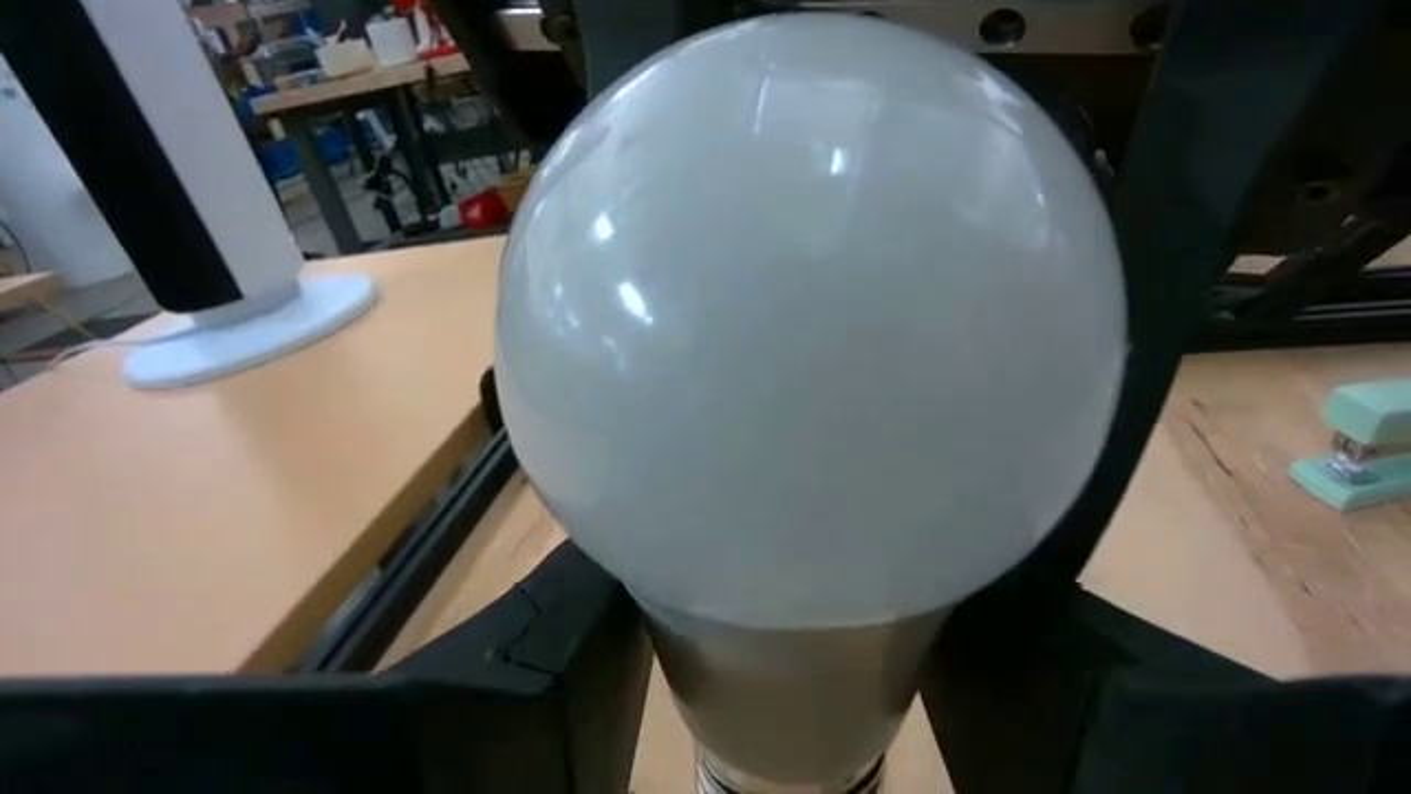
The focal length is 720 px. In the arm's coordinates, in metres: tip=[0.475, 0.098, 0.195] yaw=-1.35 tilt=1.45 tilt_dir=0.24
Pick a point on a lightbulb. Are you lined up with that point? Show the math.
Lightbulb: pixel (814, 320)
Spot straight below the gripper: below the picture
Error right in the picture ≈ 0.007 m
Error up in the picture ≈ -0.043 m, ignoring height (the point only appears above the landing spot because of the viewpoint)
Picture right, in the arm's axes = (cos(yaw), sin(yaw)) = (cos(-1.35), sin(-1.35)) = (0.219, -0.976)
Picture up, in the arm's axes = (-sin(yaw), cos(yaw)) = (0.976, 0.219)
Move = error right × picture right + error up × picture up = 0.007 × (0.219, -0.976) + (-0.043) × (0.976, 0.219) = (-0.040, -0.016) m
New position = tip + move = (0.475, 0.098) + (-0.040, -0.016) = (0.435, 0.082) m
Length of the move = √((-0.040)² + (-0.016)²) = 0.043 m
Lined up (within 0.02 m)? 0.043 ≥ 0.02, so no
